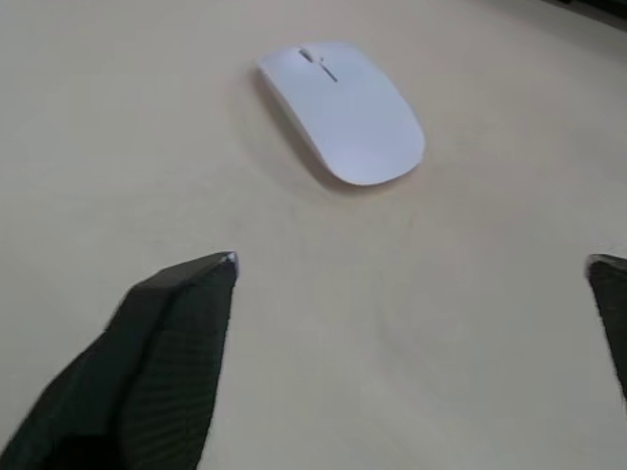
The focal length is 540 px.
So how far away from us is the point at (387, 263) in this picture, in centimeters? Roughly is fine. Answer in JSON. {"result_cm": 23}
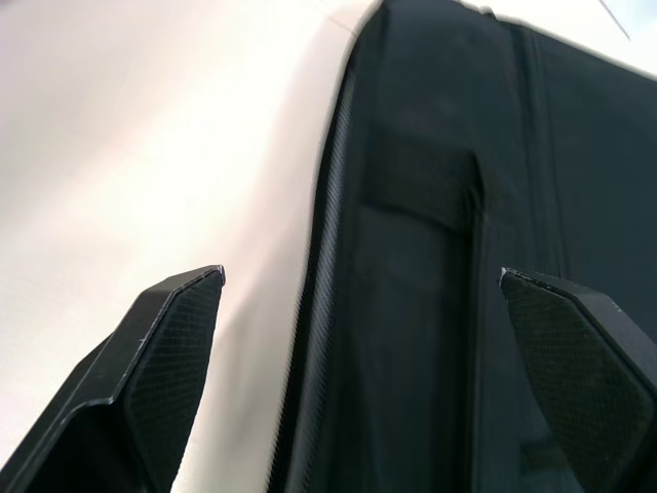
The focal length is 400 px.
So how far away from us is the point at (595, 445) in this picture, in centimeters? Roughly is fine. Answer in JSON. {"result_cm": 7}
